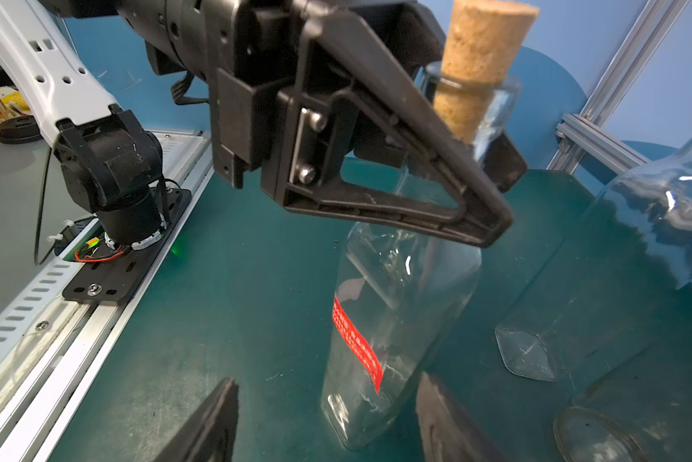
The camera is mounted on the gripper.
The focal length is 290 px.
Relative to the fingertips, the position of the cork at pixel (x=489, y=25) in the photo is higher.
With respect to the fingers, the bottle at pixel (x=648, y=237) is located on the right.
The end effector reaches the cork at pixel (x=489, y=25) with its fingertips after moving 1.8 inches to the right, 4.0 inches up and 1.3 inches forward.
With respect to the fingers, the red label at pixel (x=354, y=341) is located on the right.
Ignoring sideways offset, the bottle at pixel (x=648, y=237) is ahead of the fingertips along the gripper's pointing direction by 4.3 inches.
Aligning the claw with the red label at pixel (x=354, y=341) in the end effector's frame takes 0.7 inches to the right and 1.5 inches down.
